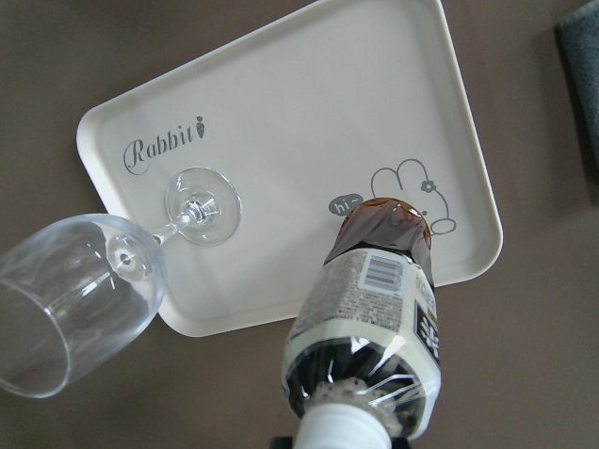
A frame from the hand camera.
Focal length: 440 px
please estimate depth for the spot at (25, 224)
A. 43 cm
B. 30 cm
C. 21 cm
A
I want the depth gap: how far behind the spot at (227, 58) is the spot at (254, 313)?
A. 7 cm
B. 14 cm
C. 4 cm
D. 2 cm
A
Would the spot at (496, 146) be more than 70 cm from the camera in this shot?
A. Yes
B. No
B
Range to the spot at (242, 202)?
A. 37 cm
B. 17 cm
A
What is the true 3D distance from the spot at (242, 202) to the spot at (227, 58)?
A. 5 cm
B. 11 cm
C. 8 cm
B
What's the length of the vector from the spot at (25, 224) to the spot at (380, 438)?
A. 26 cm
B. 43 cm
B
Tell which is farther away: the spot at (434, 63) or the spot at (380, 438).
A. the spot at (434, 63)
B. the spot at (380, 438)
A
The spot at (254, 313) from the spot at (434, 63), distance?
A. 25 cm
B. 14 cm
A
